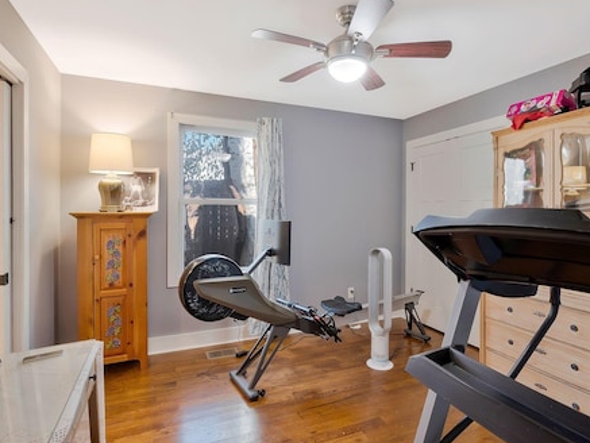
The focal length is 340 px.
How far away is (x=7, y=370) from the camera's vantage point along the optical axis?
3.89ft

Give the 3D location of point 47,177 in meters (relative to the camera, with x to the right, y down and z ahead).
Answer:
(-1.84, -0.33, 2.60)

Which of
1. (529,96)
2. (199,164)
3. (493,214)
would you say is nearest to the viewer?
(493,214)

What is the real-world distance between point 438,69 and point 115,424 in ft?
11.0

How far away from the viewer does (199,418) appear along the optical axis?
218 cm

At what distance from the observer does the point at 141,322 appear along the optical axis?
280 centimetres

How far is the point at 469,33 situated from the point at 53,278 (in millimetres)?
3515

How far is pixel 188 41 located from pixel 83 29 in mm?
631

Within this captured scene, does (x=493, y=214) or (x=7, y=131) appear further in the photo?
(x=7, y=131)

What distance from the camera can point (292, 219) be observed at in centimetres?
367

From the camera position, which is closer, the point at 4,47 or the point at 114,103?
the point at 4,47

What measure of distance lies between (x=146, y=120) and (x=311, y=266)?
2179 mm

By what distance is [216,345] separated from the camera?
11.0 feet

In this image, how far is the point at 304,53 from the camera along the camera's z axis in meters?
2.42

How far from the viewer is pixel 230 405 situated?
2307 millimetres

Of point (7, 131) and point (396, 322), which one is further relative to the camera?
point (396, 322)

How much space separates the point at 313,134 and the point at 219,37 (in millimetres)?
1668

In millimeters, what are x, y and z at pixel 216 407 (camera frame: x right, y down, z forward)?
(-514, 1229, 2300)

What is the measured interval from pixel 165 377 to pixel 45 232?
141 cm

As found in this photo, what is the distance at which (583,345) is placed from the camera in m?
1.93

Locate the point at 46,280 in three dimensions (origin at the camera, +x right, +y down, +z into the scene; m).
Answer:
(-1.85, 0.43, 2.61)

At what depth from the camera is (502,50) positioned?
7.66 ft

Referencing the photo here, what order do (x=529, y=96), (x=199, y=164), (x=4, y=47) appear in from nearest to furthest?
(x=4, y=47), (x=529, y=96), (x=199, y=164)
